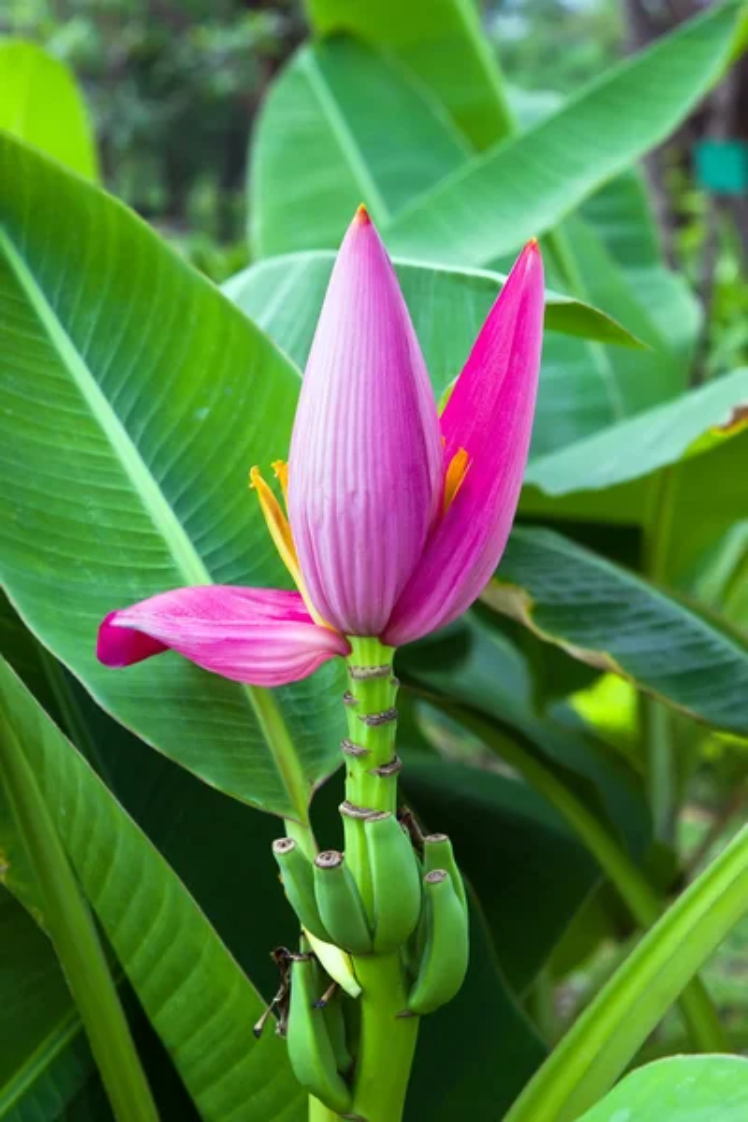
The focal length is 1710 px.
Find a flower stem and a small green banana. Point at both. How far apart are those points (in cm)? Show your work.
Flower stem: at (378, 967), depth ≈ 59.7 cm
Small green banana: at (313, 1040), depth ≈ 59.9 cm
Gap across the image ≈ 3.5 cm
Depth gap = 59.9 − 59.7 = 0.2 cm
Distance = √(gap across the image² + depth gap²) = √(3.5² + 0.2²) = 3.5 cm
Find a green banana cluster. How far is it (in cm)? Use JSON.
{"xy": [371, 932], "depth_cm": 58.4}
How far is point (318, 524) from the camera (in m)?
0.563
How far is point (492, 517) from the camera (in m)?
0.572
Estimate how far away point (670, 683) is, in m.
0.822
